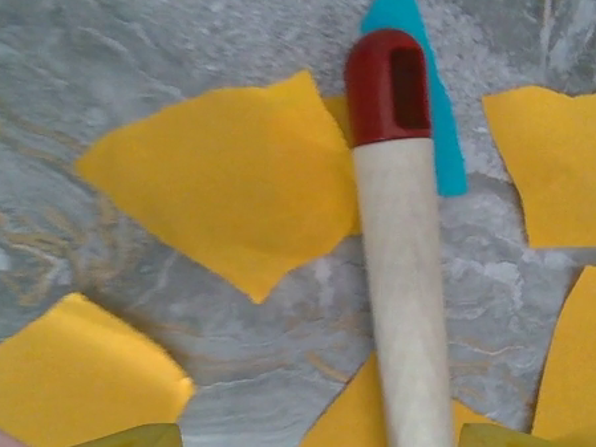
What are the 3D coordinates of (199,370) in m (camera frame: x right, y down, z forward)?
(-0.030, 0.046, 0.159)

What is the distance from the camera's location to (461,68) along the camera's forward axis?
0.167m

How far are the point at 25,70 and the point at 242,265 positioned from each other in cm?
8.3

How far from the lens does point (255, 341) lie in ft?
0.528

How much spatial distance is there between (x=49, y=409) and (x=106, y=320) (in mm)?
32

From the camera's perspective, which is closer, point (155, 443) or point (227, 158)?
point (155, 443)

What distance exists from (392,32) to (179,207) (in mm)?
78

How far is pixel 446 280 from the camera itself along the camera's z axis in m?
0.167

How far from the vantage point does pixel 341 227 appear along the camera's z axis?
0.530 ft

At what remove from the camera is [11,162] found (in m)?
0.153

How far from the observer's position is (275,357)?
161 millimetres

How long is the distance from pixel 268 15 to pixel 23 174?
8.6 cm

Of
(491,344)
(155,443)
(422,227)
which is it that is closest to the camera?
(155,443)

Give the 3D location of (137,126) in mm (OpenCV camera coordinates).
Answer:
(-47, -28, 156)

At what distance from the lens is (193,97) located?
0.158 metres

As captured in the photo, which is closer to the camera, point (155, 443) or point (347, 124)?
point (155, 443)

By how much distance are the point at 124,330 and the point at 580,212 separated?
0.497 feet

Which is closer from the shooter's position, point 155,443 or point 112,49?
point 155,443

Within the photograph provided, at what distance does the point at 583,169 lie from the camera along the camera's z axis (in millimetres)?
171

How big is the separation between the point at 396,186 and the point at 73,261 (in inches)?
3.80

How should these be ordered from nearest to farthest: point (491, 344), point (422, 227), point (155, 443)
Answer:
1. point (155, 443)
2. point (422, 227)
3. point (491, 344)

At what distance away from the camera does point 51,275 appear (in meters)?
0.154

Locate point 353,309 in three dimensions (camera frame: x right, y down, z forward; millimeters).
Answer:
(18, 27, 164)
